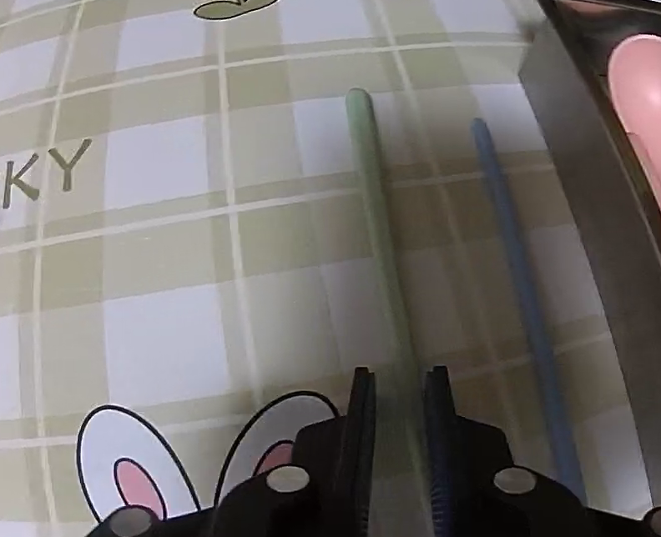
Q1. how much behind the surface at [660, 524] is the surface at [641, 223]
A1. roughly 5.5cm

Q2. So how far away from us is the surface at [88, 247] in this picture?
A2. roughly 14.8cm

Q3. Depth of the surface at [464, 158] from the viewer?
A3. roughly 16.4cm

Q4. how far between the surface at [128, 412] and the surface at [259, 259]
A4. roughly 5.8cm

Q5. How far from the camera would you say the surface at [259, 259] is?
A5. roughly 14.8cm

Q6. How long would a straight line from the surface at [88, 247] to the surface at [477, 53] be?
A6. roughly 15.9cm

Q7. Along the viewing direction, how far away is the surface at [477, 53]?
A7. roughly 18.5cm

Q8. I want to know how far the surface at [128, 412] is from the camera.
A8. roughly 13.0cm

